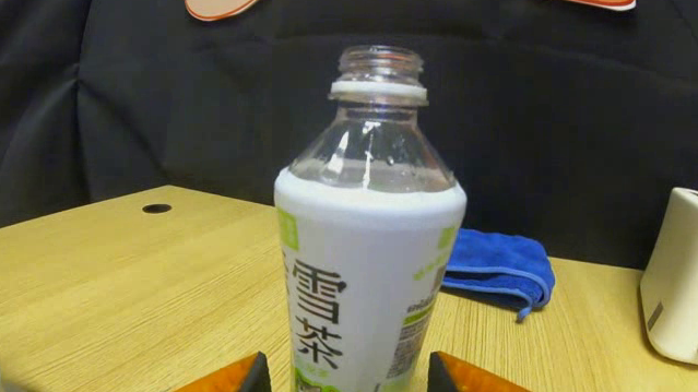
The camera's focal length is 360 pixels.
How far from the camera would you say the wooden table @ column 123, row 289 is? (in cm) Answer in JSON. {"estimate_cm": 28.9}
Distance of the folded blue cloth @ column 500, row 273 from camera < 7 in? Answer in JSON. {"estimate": false}
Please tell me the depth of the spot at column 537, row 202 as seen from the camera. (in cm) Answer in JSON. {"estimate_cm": 39.2}
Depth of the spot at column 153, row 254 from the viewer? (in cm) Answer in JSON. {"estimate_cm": 37.2}
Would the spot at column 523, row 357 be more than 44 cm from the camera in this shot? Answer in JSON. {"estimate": false}
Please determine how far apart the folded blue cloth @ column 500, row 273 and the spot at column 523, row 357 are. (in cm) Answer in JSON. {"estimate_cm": 10.5}
